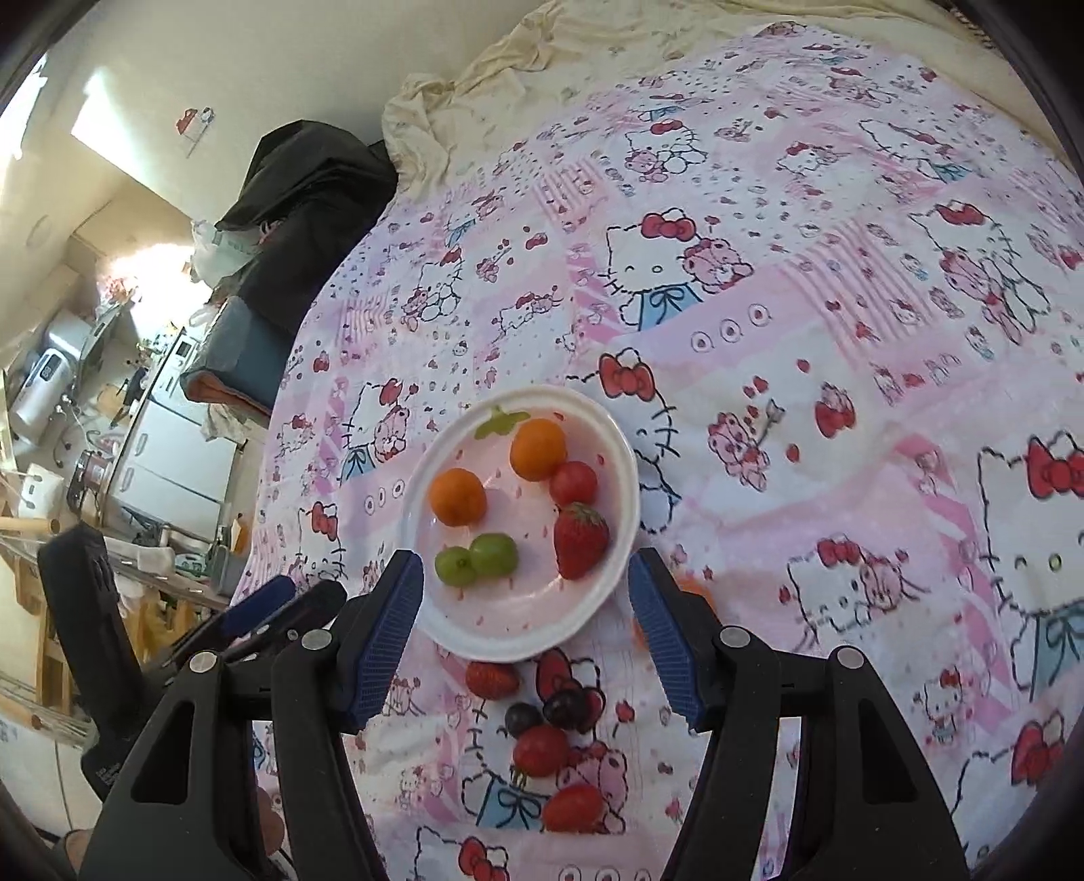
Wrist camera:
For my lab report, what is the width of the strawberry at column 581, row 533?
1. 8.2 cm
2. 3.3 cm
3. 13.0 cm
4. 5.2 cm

2

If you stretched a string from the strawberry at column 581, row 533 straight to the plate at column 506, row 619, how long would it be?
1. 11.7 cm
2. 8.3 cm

2

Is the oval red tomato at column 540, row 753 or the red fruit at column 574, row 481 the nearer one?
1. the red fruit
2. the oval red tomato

2

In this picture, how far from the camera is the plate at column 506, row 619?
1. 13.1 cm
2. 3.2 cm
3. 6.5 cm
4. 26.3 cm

4

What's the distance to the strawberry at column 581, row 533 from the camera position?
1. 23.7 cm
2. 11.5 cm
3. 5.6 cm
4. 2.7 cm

1

